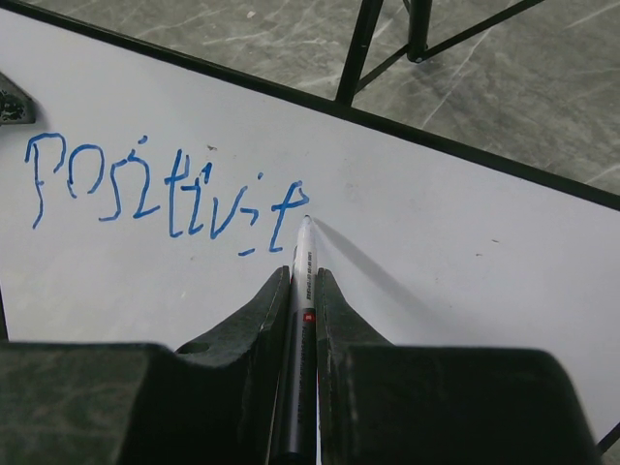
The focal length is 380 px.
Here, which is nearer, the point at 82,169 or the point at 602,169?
the point at 82,169

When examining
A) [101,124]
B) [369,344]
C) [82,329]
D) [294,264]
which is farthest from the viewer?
[82,329]

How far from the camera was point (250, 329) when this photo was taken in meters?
0.09

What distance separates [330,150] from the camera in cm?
18.5

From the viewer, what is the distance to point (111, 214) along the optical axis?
0.23 meters

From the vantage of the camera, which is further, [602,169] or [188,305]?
[602,169]

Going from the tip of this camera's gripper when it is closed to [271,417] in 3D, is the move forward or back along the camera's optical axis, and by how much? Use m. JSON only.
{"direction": "back", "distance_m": 0.053}

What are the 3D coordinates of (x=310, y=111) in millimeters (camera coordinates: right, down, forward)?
(-3, -57, 180)

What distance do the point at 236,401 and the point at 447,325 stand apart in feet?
0.56

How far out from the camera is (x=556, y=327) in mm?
189

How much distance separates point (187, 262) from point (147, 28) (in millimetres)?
408

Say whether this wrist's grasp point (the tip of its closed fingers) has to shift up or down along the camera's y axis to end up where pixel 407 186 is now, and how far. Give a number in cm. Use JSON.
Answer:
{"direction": "up", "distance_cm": 4.0}

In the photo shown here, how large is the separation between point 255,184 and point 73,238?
0.14m

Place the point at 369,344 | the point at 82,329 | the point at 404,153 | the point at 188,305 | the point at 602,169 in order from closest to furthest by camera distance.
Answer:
the point at 369,344 < the point at 404,153 < the point at 188,305 < the point at 82,329 < the point at 602,169

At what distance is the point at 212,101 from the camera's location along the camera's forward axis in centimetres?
18.8

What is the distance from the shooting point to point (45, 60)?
19.8 cm

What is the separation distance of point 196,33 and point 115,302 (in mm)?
368

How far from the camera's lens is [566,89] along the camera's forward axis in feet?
1.21

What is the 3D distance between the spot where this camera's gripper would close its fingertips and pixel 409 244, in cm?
6.9

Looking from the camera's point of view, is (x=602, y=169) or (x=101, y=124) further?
(x=602, y=169)

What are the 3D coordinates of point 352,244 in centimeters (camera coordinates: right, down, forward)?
(1.8, 0.7, 20.0)

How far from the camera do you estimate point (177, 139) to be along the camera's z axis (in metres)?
0.20

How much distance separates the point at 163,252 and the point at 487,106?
335 millimetres

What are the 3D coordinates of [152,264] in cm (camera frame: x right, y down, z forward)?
(-10.3, 2.1, 23.6)

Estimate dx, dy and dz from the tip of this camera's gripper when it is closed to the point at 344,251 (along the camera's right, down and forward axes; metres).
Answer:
(0.020, -0.007, 0.053)

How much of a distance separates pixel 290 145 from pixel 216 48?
1.126 feet

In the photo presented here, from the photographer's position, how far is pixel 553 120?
14.29 inches
